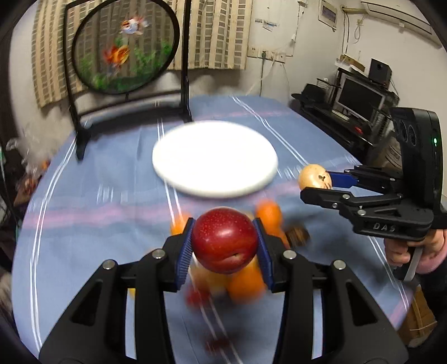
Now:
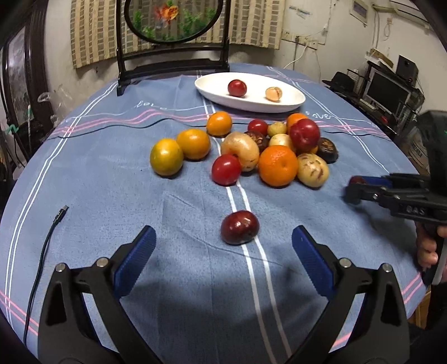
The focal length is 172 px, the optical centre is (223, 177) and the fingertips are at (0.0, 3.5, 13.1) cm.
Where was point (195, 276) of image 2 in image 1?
out of view
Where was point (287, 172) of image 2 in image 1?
[252, 284]
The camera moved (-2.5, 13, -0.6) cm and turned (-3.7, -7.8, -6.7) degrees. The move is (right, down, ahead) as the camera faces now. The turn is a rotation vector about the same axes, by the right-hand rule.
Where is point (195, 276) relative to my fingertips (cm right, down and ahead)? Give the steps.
Match in image 1: out of view, so can't triangulate
Depth: about 11.3 cm
Right of the camera: about -2.1 cm
Down from the camera: about 7.5 cm
From the fingertips = (right, down, depth) - fingertips = (-2.1, 7.5, 11.3) - (0.0, 3.5, 13.1) = (-2.1, 4.0, -1.8) cm
Between the fingers? no
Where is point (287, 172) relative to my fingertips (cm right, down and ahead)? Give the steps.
Match in image 1: (252, 284)
Lens distortion: too large to triangulate
Depth: about 16.9 cm
Right of the camera: about 6.6 cm
Down from the camera: about -0.5 cm
From the fingertips = (right, down, depth) - fingertips = (6.6, -0.5, 16.9) - (0.0, 3.5, 13.1) = (6.6, -4.0, 3.8) cm
Between the fingers? no
